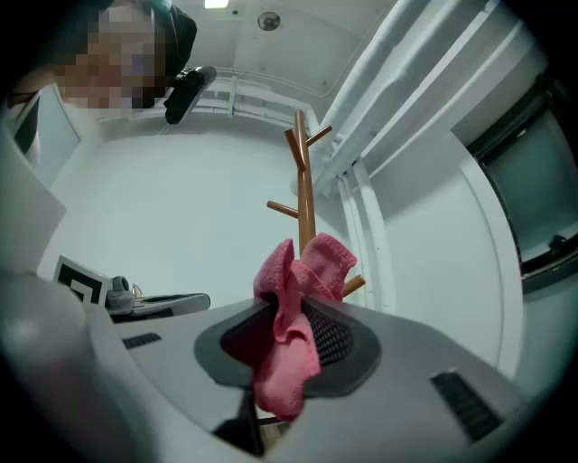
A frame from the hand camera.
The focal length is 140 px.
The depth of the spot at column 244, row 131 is 115.2 cm.
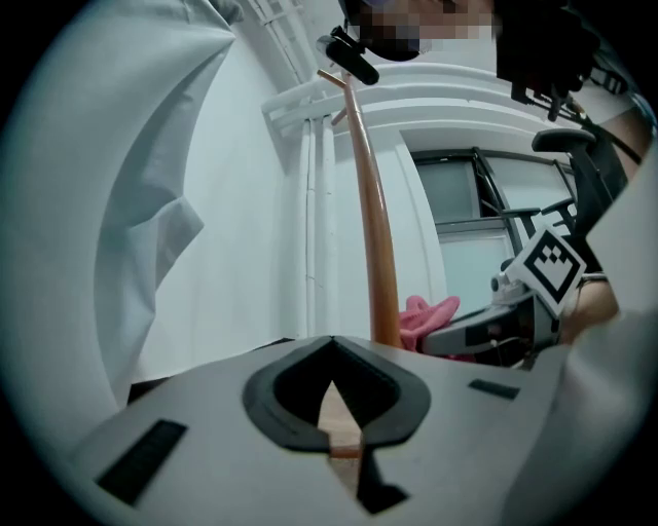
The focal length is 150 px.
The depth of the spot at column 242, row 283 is 74.1 cm.
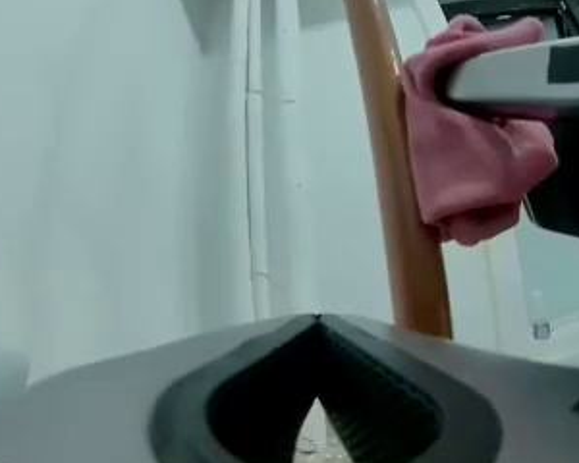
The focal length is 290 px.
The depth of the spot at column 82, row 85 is 58.3 cm.
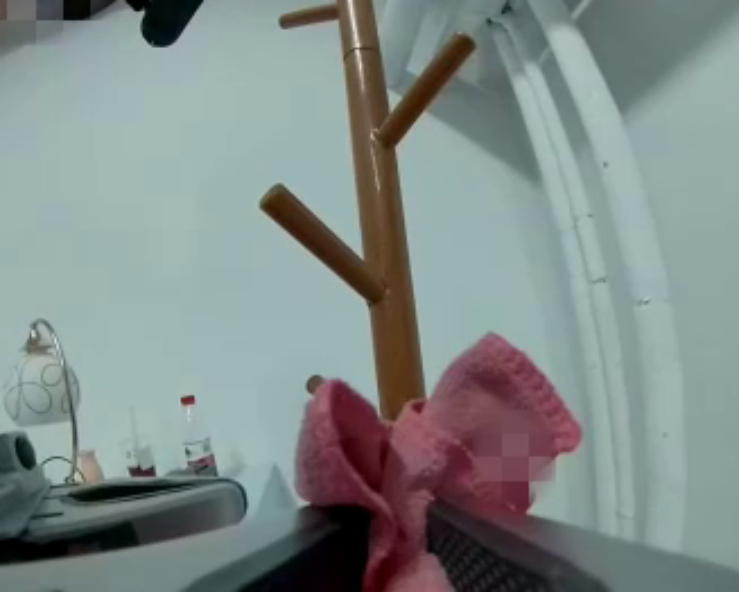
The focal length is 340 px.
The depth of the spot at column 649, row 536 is 45.7 cm.
